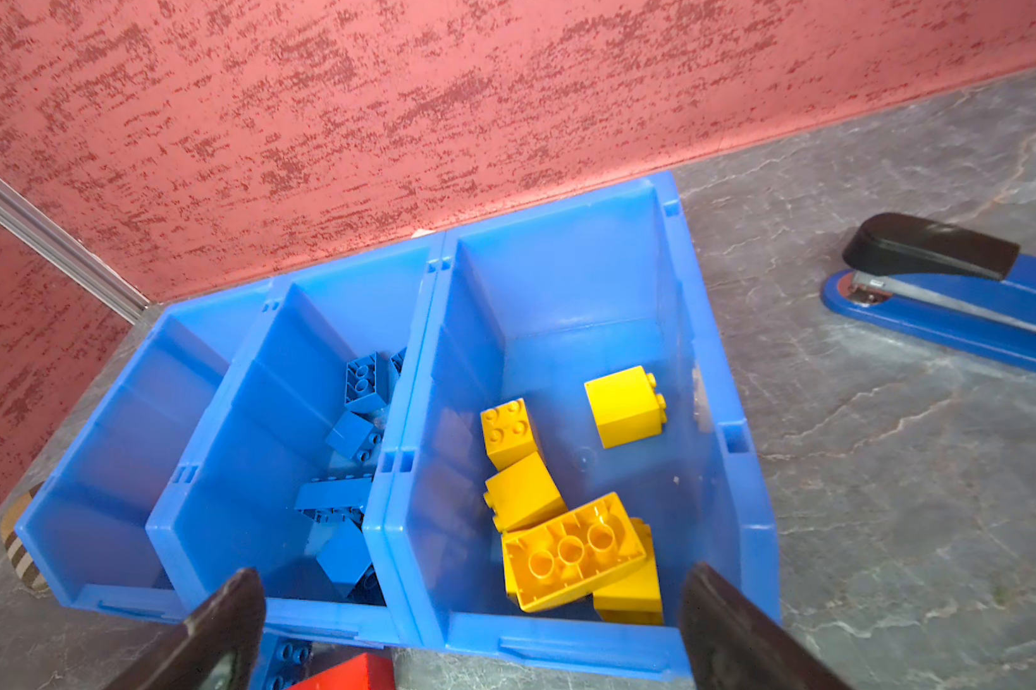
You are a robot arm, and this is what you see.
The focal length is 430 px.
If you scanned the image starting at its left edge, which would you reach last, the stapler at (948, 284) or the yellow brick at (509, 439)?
the stapler
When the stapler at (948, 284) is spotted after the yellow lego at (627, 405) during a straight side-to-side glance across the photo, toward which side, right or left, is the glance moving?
right
